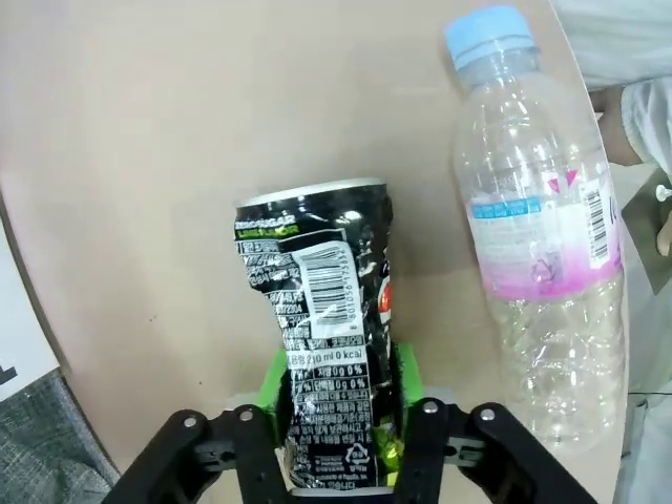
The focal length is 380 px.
Can you tell how much farther the camera is from pixel [36, 407] than from pixel [461, 135]?
Answer: 34 mm
Can you tell how much farther the camera is from pixel [321, 167] than from pixel [605, 259]?
Answer: 50 mm
Can you tell how much farther the camera is from pixel [397, 109] than from pixel [587, 347]?
Answer: 34 mm
please estimate depth for pixel [316, 293]
Answer: 107 mm
how far between pixel [605, 259] and pixel [587, 347]
Answer: 32 mm
Checking: how far is pixel [461, 135] from pixel [397, 109]?
Answer: 33 mm
If I drew a straight line from pixel [316, 293] to pixel [36, 407], how long would it be?
Answer: 189 mm
